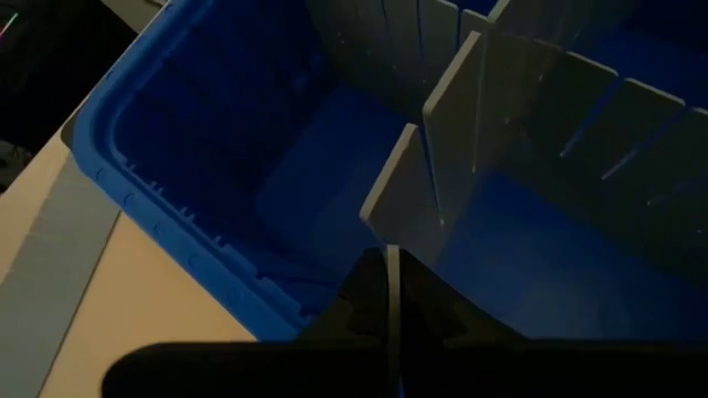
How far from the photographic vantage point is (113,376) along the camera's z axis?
3.5cm

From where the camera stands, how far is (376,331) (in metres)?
0.06

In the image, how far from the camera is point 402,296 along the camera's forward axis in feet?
0.27

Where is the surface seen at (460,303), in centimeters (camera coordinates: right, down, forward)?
(2.0, 2.0, 6.9)

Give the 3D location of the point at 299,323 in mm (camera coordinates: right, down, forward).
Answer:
(-23, 49, 144)

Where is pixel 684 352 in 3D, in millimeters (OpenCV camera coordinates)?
(33, 15, 35)

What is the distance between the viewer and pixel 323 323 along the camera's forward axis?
62 millimetres

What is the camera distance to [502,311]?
241 millimetres

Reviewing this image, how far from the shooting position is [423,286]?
0.254ft

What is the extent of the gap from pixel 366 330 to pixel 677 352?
0.04m

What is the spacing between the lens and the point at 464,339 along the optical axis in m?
0.06

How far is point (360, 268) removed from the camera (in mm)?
89

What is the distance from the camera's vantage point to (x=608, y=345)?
3.5cm
